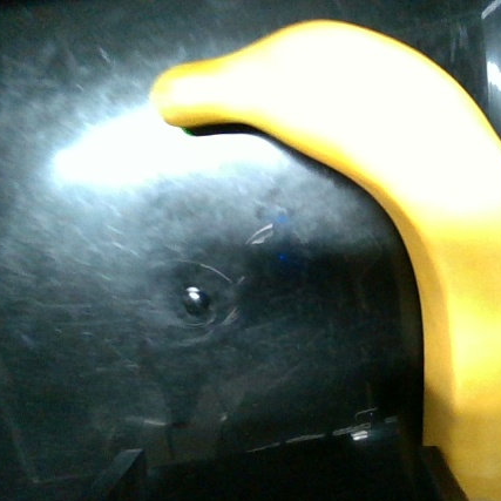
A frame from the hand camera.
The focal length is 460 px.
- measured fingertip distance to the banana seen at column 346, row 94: 12 centimeters.
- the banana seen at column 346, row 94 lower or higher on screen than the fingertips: Higher.
